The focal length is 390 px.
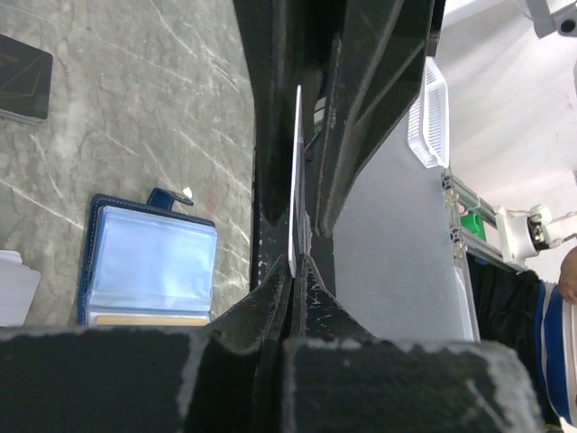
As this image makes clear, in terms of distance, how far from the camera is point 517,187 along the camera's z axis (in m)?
2.07

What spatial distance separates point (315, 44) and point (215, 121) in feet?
0.88

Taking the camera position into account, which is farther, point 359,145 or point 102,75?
point 102,75

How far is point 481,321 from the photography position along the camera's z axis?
985mm

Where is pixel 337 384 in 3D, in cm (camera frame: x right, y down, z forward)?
(0.4, 1.3, 3.1)

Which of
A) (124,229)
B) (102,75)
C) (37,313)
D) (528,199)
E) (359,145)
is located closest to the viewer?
(359,145)

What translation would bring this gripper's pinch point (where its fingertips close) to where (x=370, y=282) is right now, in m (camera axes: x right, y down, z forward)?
(0.107, 0.071, 0.369)

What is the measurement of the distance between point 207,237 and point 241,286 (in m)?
0.06

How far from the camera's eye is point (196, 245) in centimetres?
32.6

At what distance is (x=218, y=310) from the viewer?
34.5 centimetres

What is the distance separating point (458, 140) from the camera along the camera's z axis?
1.54 metres

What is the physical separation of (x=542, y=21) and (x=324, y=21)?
0.75 metres

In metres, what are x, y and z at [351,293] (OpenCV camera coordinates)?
(0.079, 0.097, 0.483)

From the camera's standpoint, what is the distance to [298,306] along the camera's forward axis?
0.303 ft

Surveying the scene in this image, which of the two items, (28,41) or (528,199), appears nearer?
(28,41)

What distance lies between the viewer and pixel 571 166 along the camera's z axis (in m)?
1.85

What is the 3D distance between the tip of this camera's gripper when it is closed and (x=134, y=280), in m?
0.18

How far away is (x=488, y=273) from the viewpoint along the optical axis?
1.03 metres

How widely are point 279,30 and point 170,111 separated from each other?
0.27m

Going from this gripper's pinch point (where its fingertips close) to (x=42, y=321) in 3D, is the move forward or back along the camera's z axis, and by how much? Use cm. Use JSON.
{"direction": "forward", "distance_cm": 10.3}

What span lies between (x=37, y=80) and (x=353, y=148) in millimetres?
251

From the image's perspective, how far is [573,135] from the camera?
1560 mm

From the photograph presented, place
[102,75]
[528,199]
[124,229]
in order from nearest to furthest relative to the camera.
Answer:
[124,229] → [102,75] → [528,199]

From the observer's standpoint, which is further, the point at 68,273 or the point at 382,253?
the point at 382,253

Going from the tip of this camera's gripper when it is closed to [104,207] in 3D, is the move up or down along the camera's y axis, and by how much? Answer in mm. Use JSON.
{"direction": "up", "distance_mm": 24}

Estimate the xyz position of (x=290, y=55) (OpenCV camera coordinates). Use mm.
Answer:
(1, -51, 122)

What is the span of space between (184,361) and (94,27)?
0.38 meters
